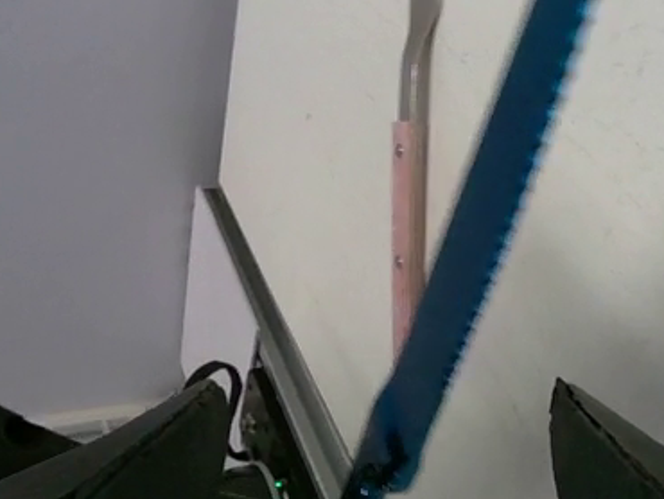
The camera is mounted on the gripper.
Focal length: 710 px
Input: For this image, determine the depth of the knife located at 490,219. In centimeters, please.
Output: 11.1 cm
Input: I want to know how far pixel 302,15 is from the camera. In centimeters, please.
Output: 41.1 cm
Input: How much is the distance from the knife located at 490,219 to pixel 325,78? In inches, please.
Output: 11.3 in
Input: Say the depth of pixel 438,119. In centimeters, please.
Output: 28.4 cm
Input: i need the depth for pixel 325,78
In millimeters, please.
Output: 384 mm
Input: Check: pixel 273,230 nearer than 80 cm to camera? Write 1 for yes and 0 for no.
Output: 1
